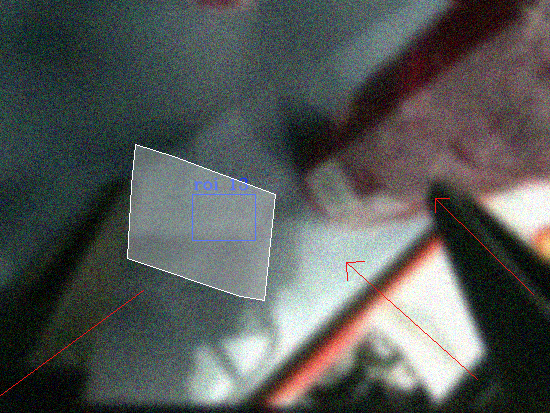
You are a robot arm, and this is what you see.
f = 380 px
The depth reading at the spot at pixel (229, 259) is 19.2 cm.
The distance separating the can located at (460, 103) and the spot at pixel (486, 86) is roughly 0.9 cm.
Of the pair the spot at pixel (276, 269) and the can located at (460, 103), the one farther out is the spot at pixel (276, 269).
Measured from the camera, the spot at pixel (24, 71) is 18.6 cm away.
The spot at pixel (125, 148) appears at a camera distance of 19.0 cm.
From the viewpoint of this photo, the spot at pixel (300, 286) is 20.0 cm away.
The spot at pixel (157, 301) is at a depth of 17.9 cm.
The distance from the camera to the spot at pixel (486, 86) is 9.7 cm.
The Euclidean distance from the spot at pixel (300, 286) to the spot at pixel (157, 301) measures 7.4 cm.
